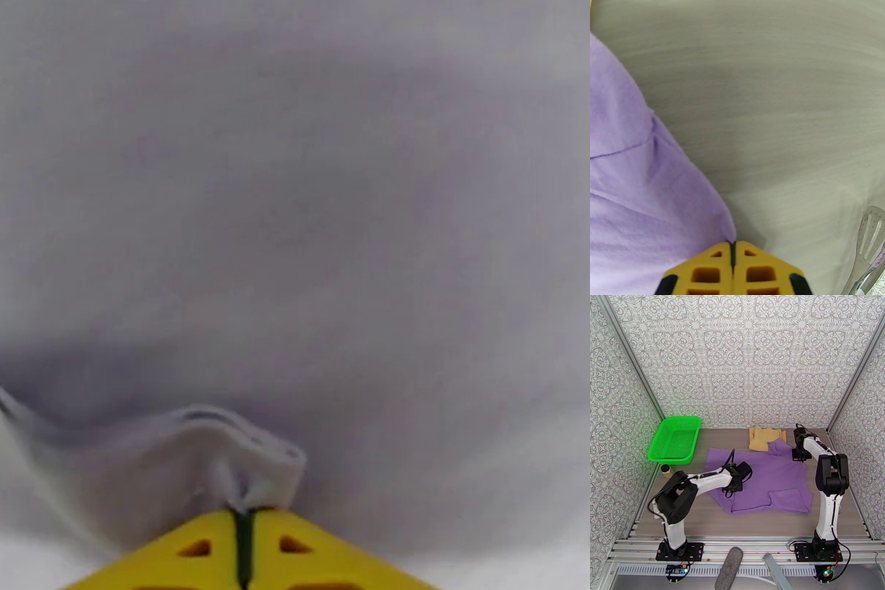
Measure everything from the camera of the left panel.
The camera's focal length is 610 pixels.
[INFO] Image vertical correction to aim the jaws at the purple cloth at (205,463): up
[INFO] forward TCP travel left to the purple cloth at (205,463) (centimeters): 0.9
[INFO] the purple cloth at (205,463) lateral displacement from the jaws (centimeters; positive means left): 0.5
